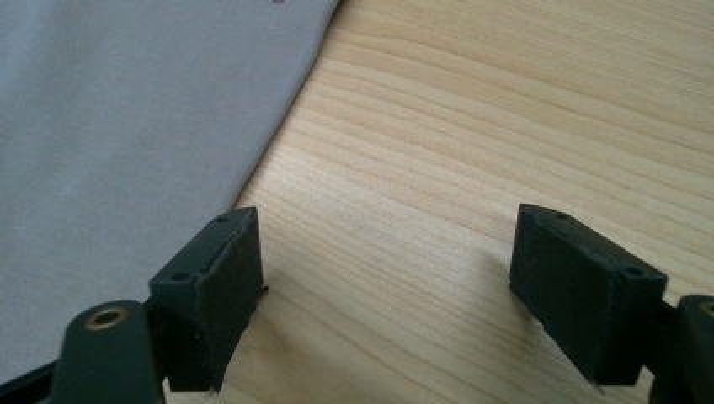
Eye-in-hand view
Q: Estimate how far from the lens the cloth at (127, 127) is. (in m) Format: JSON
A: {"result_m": 0.163}
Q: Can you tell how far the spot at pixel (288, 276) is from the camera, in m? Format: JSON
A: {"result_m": 0.135}
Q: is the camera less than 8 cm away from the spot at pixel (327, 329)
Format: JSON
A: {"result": false}
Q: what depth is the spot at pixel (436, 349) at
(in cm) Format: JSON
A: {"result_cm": 12.1}
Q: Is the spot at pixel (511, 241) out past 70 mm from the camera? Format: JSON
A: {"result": true}
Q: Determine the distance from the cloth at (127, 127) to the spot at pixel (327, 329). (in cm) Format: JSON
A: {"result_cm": 12.6}
